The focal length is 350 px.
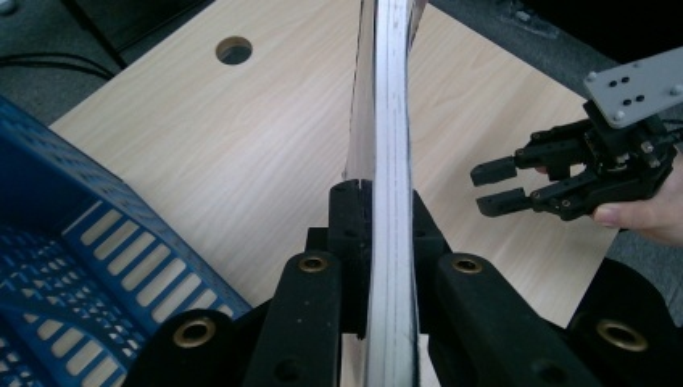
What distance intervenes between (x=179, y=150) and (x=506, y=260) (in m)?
0.398

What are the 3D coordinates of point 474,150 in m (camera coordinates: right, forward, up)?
(0.164, 0.430, 0.053)

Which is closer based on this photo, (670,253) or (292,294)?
(292,294)

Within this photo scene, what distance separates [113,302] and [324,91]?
13.11 inches

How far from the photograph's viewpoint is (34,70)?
1.223 metres

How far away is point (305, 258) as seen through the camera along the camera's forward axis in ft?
0.255

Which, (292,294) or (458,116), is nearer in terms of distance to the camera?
(292,294)

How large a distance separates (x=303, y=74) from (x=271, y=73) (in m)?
0.043

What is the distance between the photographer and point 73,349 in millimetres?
340

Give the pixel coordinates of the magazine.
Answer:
(390,121)

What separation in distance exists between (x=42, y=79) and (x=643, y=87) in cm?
161.6

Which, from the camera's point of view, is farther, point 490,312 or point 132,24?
point 132,24

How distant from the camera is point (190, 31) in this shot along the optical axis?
48.1 cm

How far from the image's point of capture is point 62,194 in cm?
35.3

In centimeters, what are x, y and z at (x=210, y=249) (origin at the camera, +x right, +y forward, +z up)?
(-14.2, 37.9, -6.0)

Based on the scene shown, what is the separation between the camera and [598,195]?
0.266 metres

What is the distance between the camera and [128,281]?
364 mm

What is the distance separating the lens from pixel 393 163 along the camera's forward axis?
75 mm
